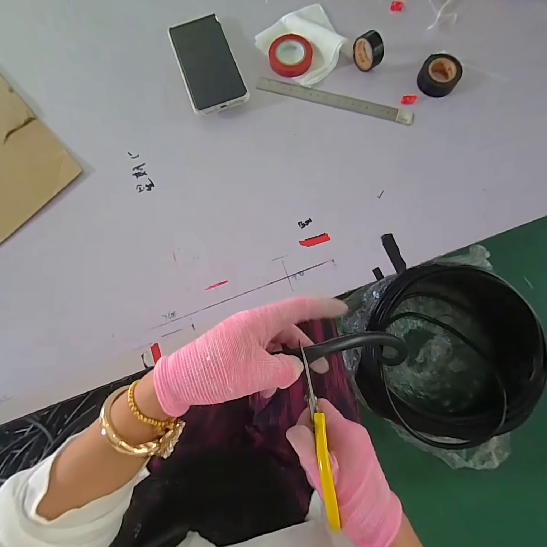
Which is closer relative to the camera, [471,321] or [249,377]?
[249,377]

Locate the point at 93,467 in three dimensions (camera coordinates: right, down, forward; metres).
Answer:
(-0.142, 0.152, 0.220)

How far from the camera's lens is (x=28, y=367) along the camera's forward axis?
38.5 cm

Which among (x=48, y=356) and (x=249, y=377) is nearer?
(x=249, y=377)

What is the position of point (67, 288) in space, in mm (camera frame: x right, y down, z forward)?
(-307, 22, 418)

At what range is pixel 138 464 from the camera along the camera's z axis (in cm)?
24.0

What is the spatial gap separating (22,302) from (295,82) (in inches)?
19.15

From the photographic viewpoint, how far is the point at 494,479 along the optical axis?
4.954ft

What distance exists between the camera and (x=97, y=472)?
8.65 inches

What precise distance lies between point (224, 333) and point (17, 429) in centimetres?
115.8

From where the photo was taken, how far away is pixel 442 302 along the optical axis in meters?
1.011

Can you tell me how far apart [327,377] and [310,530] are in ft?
0.566

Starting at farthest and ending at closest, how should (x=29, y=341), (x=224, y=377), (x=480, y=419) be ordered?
(x=480, y=419) → (x=29, y=341) → (x=224, y=377)

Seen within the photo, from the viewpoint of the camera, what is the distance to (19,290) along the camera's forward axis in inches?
14.94

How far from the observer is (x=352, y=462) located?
245 mm

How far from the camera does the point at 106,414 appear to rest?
0.711 feet

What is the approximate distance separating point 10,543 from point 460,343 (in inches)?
46.18

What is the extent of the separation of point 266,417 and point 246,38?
555 millimetres

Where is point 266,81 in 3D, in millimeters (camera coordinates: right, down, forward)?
(-10, -272, 399)

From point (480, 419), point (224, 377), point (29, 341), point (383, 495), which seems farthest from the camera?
point (480, 419)

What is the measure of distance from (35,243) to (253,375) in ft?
1.224

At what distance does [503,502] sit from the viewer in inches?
57.41
